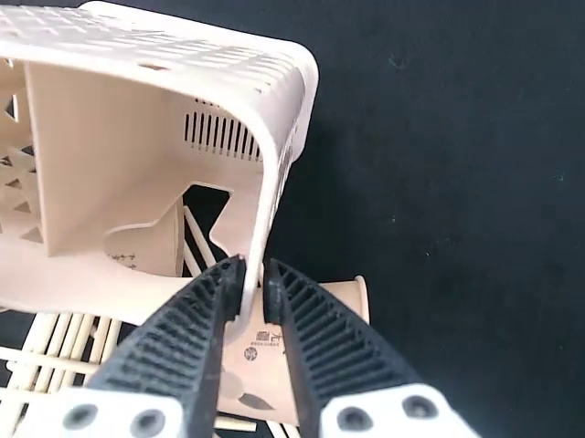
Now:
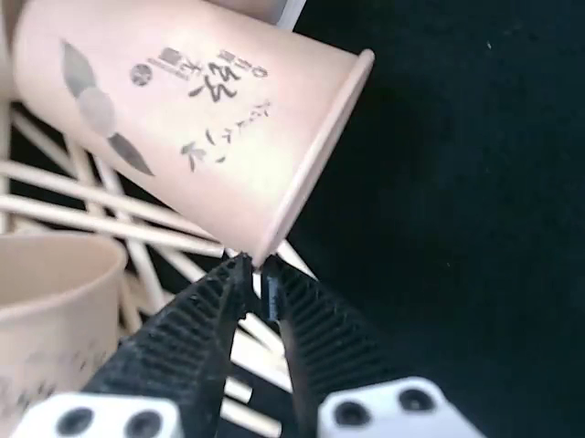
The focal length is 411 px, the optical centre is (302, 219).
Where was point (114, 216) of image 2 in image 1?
hidden
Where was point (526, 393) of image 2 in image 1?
out of view
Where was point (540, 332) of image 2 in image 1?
out of view
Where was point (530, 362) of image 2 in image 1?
out of view
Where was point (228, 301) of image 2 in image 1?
on the gripper
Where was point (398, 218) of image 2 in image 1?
hidden
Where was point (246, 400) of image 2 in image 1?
out of view
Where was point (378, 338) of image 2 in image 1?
on the gripper
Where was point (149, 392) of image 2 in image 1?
on the gripper
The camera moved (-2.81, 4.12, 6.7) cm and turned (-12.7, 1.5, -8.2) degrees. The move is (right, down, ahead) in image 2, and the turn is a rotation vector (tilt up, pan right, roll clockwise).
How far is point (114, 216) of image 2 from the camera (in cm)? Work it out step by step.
In image 1: hidden, so can't triangulate
Estimated depth: about 17.1 cm
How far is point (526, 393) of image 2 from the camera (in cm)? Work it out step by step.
In image 1: out of view, so can't triangulate
Estimated depth: about 18.6 cm
